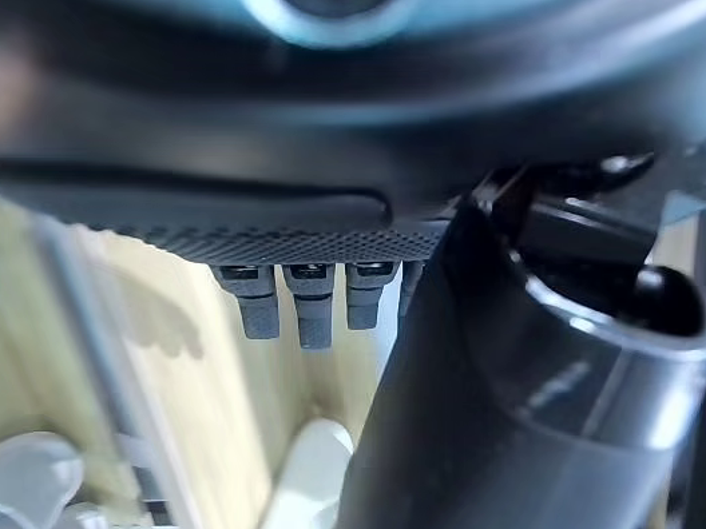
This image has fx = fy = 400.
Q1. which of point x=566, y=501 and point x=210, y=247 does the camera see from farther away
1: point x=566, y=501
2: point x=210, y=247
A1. 2

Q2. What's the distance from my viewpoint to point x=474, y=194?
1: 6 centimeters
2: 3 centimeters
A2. 1

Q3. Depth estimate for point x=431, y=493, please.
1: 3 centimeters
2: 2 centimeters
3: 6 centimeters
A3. 3

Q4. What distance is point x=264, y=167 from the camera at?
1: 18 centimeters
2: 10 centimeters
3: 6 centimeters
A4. 3

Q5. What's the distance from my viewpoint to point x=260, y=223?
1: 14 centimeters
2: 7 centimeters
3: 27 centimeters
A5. 2

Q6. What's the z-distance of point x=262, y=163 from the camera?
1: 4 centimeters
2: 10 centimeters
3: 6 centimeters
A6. 3

